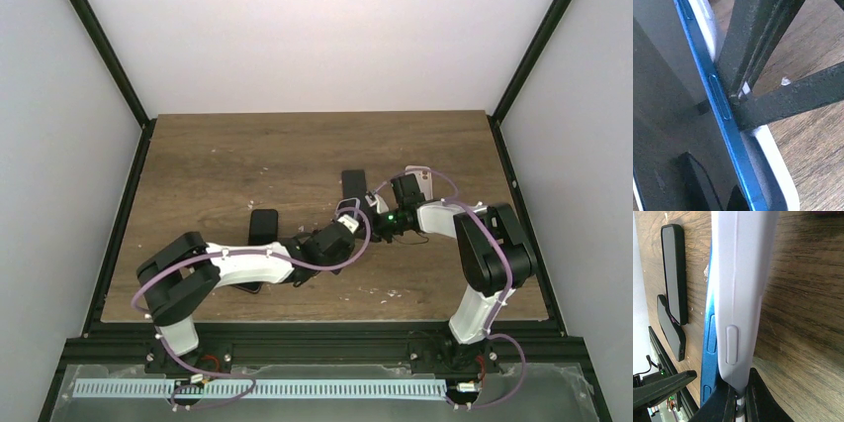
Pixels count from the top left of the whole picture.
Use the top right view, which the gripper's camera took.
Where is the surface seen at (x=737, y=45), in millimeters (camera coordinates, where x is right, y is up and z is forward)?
(0, 20, 96)

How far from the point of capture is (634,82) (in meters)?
0.13

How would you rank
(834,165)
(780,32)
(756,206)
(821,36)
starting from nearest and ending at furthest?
(756,206) < (780,32) < (834,165) < (821,36)

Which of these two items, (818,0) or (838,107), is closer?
(838,107)

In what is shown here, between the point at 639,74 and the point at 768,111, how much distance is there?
6.8 cm

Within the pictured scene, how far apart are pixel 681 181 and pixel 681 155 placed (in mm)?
11

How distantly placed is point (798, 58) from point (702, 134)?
0.308 feet

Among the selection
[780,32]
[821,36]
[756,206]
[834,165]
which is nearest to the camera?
[756,206]

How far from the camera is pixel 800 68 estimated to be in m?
0.17

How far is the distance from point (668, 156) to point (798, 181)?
0.226ft

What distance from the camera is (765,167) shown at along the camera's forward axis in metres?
0.10

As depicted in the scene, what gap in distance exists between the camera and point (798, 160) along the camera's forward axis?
15.1 centimetres

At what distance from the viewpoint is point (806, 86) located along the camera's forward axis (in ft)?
0.28

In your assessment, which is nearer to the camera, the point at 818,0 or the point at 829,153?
the point at 829,153

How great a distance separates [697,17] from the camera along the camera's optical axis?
10.9 cm

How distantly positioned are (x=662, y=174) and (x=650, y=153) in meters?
0.01

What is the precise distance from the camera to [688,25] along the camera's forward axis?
105mm

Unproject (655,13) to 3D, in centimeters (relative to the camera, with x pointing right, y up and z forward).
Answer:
(-3.5, 3.8, 11.8)

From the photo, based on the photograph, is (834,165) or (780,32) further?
(834,165)

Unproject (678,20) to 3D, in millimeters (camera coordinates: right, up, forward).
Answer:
(-22, 32, 108)

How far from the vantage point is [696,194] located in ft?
0.35

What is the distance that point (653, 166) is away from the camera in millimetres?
129

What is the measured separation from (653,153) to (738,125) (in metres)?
0.05
